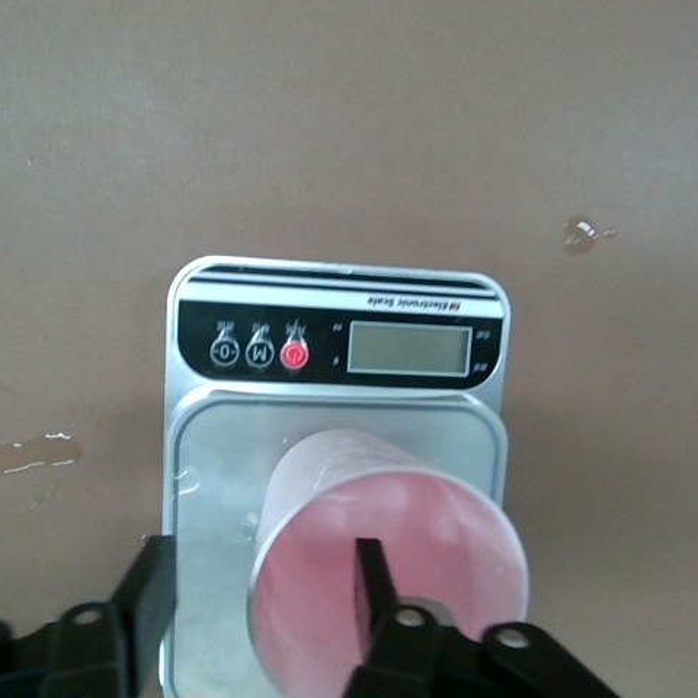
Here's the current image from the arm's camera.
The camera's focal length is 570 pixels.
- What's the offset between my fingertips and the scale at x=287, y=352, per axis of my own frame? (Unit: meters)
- Right by 0.005 m, then up by 0.057 m, then forward by 0.080 m.
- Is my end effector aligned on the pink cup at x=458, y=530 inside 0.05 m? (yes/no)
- No.
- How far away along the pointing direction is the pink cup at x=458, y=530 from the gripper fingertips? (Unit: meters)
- Approximately 0.032 m.
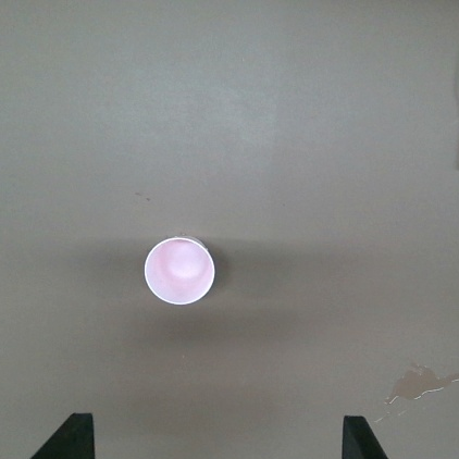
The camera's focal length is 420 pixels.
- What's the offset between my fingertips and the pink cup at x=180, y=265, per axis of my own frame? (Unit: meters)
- Left by 0.077 m, then up by 0.028 m, then forward by 0.386 m.
